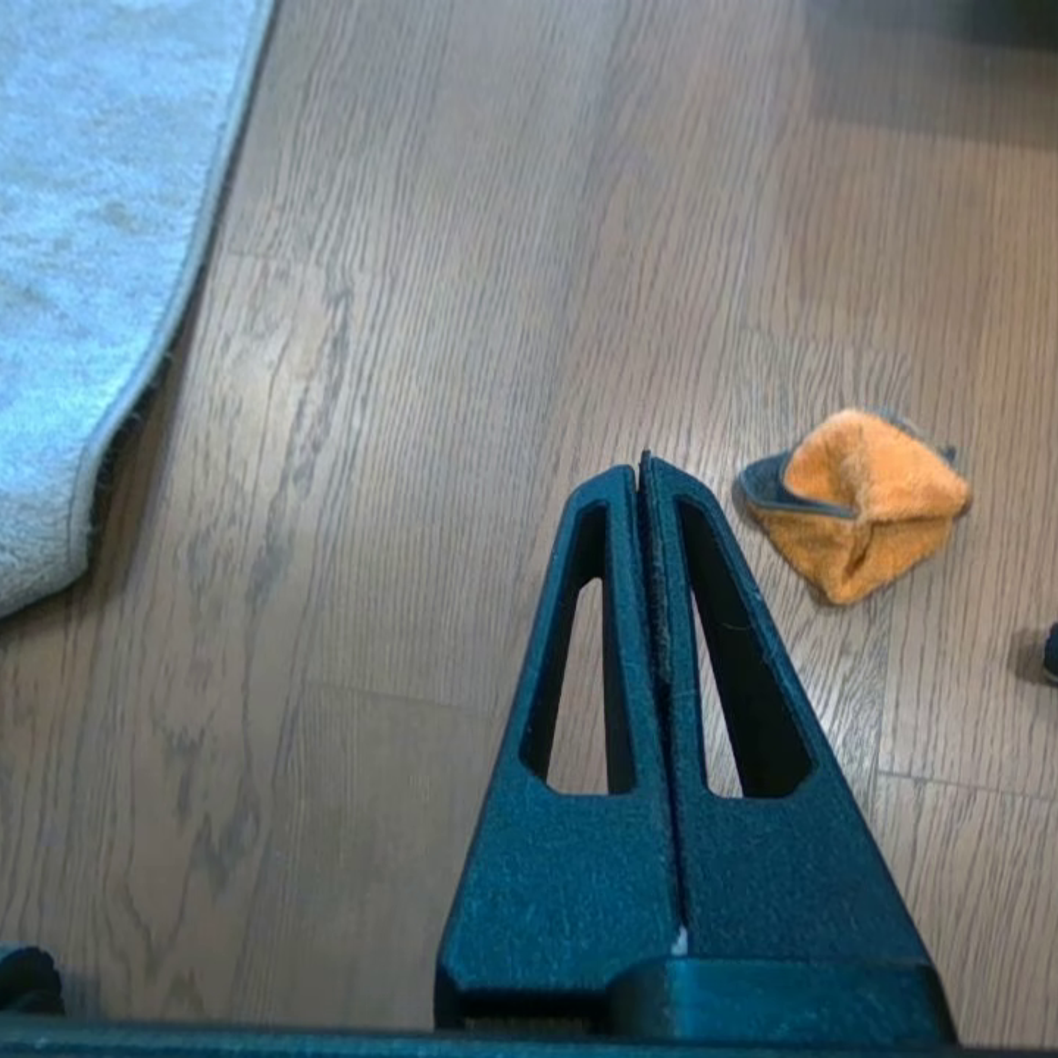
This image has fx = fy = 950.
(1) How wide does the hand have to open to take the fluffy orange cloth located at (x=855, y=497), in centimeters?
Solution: Around 11.5 cm.
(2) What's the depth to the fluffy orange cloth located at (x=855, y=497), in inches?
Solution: Around 24.0 in.
